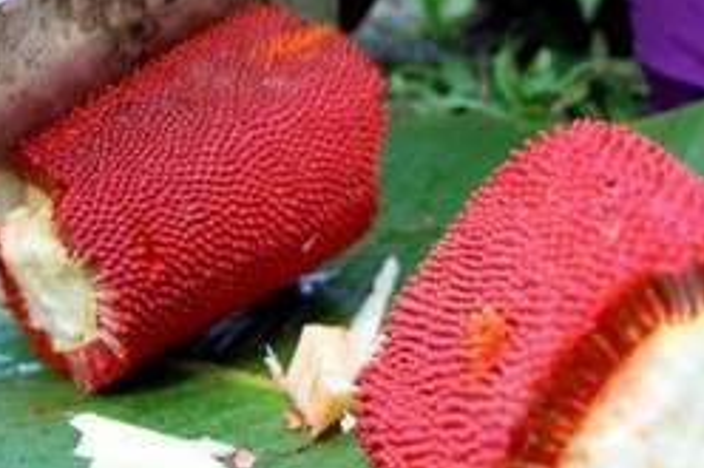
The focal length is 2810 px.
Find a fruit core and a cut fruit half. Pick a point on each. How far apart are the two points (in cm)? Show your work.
Fruit core: pixel (46, 273), depth ≈ 119.5 cm
Cut fruit half: pixel (188, 191), depth ≈ 117.1 cm
Offset across the image ≈ 7.2 cm
Depth offset = 119.5 - 117.1 = 2.4 cm
Distance = sqrt(offset across the image^2 + depth offset^2) = sqrt(7.2^2 + 2.4^2) = 7.6 cm
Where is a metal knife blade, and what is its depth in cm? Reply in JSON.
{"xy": [109, 26], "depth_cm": 119.7}
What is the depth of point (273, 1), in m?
1.280
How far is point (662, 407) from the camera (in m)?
0.892
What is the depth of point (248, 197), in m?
1.179
